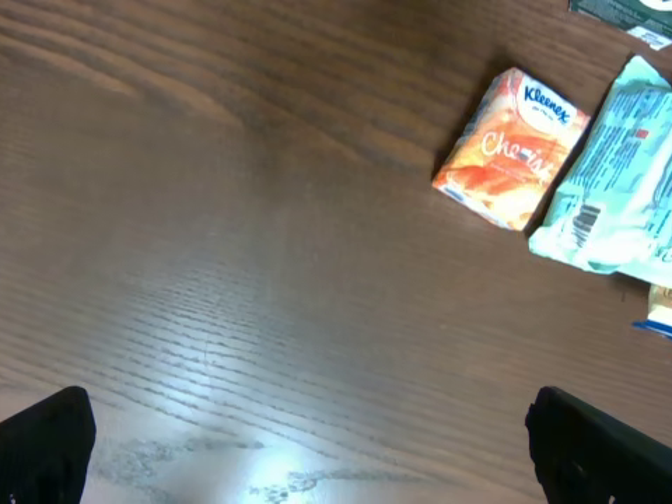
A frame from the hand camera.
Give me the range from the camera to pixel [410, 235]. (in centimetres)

27.7 centimetres

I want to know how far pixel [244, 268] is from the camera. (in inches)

10.4 inches

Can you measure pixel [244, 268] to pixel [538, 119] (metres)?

0.180 metres

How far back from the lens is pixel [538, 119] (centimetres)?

24.7 centimetres

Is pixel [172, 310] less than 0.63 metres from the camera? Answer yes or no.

yes

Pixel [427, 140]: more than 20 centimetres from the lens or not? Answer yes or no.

yes

